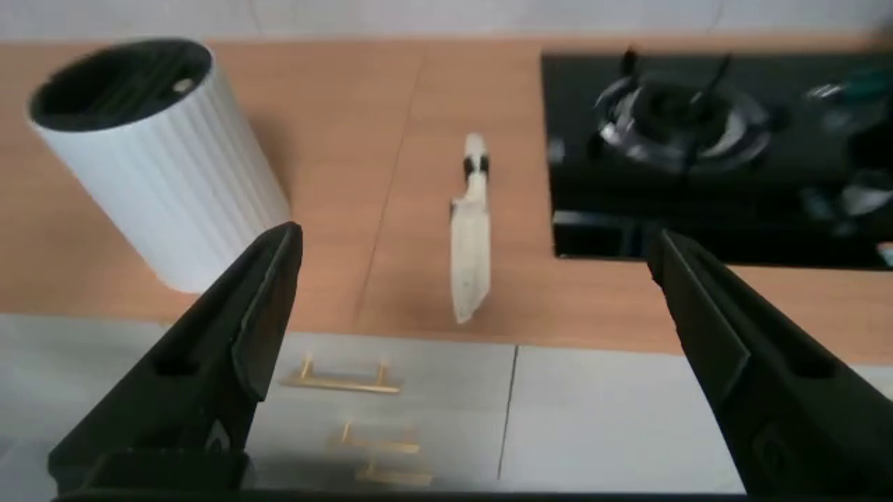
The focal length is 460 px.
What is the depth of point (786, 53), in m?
0.70
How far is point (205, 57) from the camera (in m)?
0.39
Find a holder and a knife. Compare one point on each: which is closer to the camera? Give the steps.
Holder: at (154, 159), depth ≈ 34.4 cm
Knife: at (469, 244), depth ≈ 48.1 cm
Depths: 34.4 < 48.1
Closer: holder
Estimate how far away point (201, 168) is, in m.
0.38
